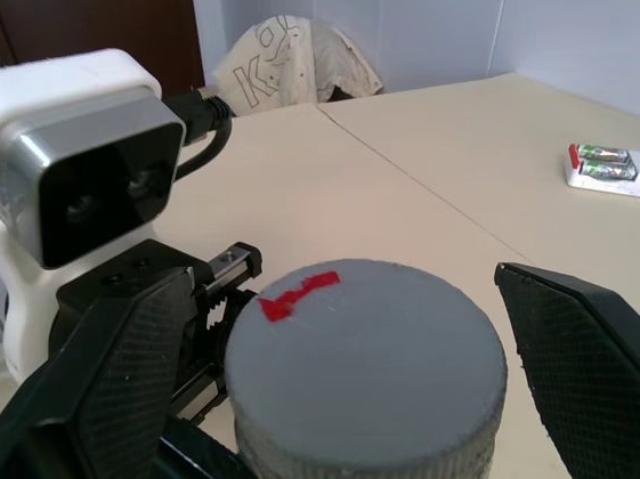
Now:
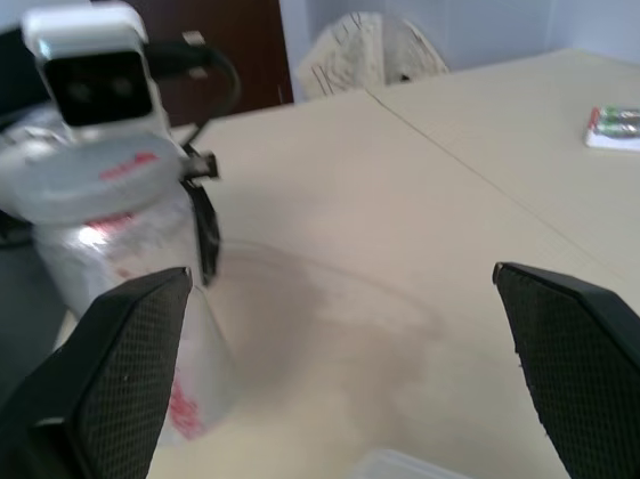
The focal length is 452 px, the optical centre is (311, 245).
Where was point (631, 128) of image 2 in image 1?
[617, 170]
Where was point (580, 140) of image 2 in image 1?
[560, 179]
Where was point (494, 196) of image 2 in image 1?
[494, 249]
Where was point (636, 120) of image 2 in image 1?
[614, 160]
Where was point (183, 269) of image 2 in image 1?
on the gripper
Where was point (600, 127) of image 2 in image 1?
[585, 167]
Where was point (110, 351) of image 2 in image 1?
on the gripper
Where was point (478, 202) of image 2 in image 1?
[479, 257]
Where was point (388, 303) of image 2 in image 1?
hidden
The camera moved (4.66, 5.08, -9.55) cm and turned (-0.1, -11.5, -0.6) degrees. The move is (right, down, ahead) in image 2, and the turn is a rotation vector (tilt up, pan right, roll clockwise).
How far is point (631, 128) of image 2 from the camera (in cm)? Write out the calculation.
Match in image 1: (617, 170)
Lens distortion: small
Without the rotation = (617, 170) rotated by (0.1, 11.5, 0.6) degrees = (774, 160)
Disparity in x = 774 - 631 = 143 px
Pixels from centre = 774 - 311 = 463 px
Depth = (focal length · move right - pixels from centre · move ahead) / disparity = (452 · 4.66 - 463 · (-9.55)) / 143 = (2106.32 - (-4421.65)) / 143 = 6527.97 / 143 = 45.7 cm
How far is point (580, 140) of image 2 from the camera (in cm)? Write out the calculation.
Match in image 1: (560, 179)
Lens distortion: small
Without the rotation = (560, 179) rotated by (0.1, 11.5, 0.6) degrees = (696, 172)
Disparity in x = 696 - 580 = 116 px
Pixels from centre = 696 - 311 = 385 px
Depth = (focal length · move right - pixels from centre · move ahead) / disparity = (452 · 4.66 - 385 · (-9.55)) / 116 = (2106.32 - (-3676.75)) / 116 = 5783.07 / 116 = 49.9 cm
